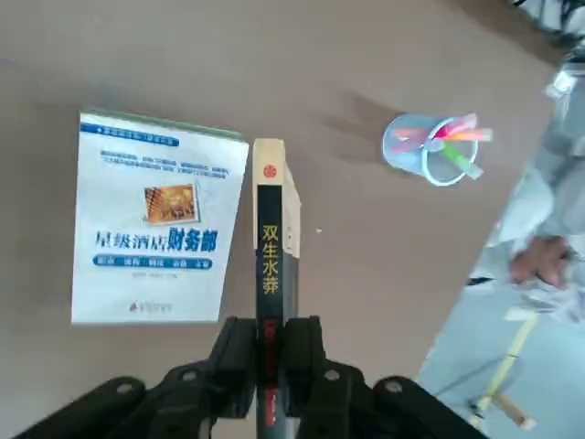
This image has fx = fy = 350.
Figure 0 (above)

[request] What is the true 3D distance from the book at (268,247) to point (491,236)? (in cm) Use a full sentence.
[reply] The straight-line distance between the book at (268,247) and point (491,236) is 70.6 centimetres.
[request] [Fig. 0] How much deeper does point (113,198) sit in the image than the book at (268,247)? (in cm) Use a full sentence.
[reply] The distance from the camera to point (113,198) exceeds that to the book at (268,247) by 24.2 centimetres.
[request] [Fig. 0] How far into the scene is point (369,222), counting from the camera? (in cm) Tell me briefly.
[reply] The z-distance from the camera to point (369,222) is 57.5 centimetres.
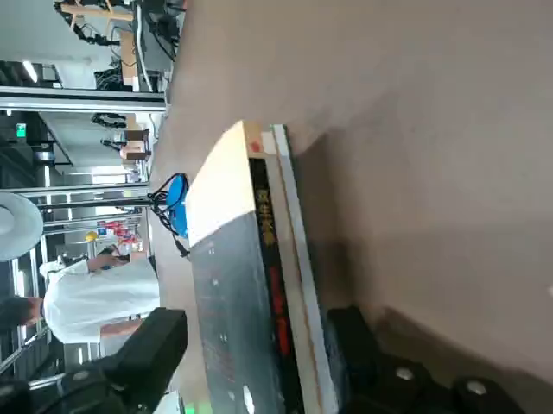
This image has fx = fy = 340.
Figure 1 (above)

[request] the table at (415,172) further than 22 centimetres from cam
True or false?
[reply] false
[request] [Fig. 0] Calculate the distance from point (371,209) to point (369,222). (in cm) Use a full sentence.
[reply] In the real scene, point (371,209) and point (369,222) are separated by 2.2 centimetres, point to point.
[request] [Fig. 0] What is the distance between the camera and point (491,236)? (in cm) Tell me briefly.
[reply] From the lens, point (491,236) is about 70.9 centimetres away.
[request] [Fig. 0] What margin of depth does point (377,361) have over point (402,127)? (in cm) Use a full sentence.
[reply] The front-to-back separation from point (402,127) back to point (377,361) is 21.5 centimetres.
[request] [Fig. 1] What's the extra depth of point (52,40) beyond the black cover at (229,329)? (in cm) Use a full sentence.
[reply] Relative to the camera, point (52,40) is deeper than the black cover at (229,329) by 472.1 centimetres.
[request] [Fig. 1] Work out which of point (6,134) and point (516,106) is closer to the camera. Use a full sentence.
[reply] From the camera's viewpoint, the closer of point (6,134) and point (516,106) is point (516,106).
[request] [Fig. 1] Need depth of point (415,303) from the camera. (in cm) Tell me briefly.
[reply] The distance between the lens and point (415,303) is 14.2 centimetres.
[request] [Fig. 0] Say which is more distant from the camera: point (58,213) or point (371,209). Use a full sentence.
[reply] Out of point (58,213) and point (371,209), the one further from the camera is point (371,209).
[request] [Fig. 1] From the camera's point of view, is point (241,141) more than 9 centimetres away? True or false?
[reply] true
